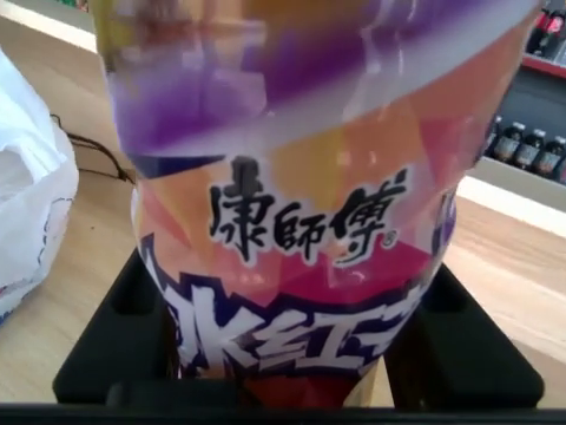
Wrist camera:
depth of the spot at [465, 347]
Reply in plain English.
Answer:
It's roughly 3.0 in from the lens.
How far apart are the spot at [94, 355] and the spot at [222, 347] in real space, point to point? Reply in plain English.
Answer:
It's about 0.9 in.
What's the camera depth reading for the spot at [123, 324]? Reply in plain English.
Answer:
Its depth is about 2.9 in.
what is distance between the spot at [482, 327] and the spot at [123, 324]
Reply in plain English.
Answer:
Estimated: 2.9 in.
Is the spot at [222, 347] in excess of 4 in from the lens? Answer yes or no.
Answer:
no
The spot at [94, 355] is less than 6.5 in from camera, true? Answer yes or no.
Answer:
yes
